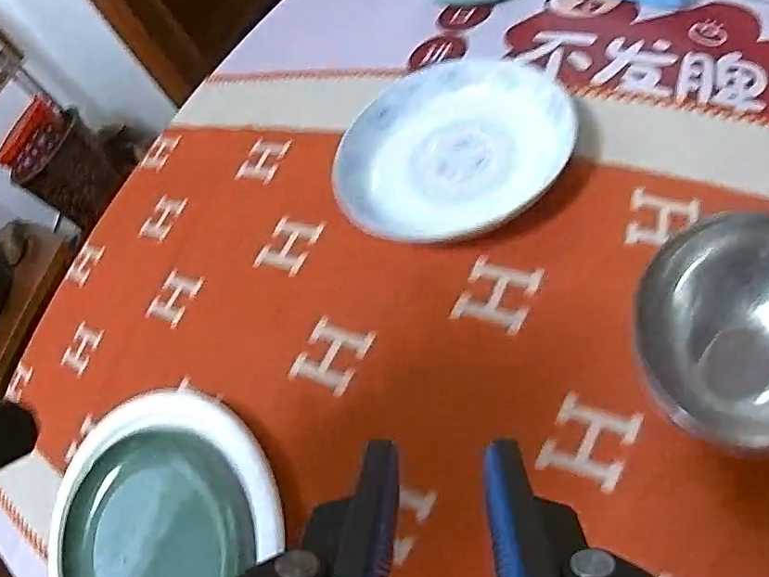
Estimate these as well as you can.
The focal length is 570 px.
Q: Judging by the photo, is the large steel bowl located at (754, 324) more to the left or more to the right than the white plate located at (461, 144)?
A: Right.
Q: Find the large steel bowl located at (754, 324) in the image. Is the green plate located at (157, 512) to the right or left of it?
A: Left.
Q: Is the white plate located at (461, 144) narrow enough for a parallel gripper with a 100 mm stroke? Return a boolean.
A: False
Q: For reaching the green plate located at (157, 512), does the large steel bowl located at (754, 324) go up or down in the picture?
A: Down.
